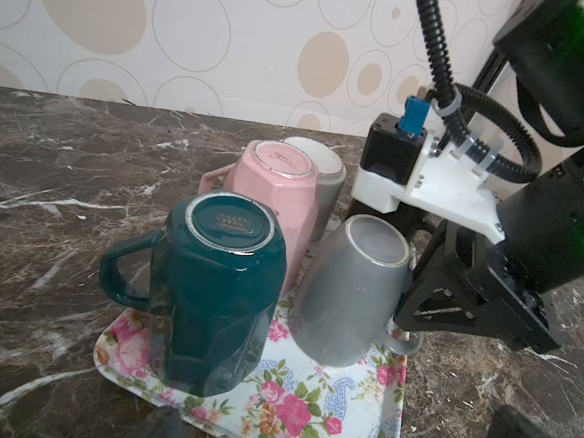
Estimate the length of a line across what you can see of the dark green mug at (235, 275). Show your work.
Actual span ≈ 9.5 cm
Edge pixels: (150, 331), (285, 243)
Span in the image = √((285 − 150)² + (331 − 243)²) = 161 px
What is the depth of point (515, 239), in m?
0.175
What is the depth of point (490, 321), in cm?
19.6
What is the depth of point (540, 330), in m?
0.165
